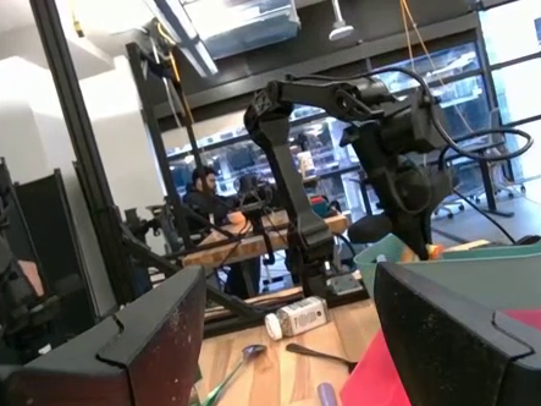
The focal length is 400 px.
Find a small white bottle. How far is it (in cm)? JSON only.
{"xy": [299, 317], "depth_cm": 68.2}
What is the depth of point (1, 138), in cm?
347.4
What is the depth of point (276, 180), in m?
0.777
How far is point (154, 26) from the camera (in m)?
3.444
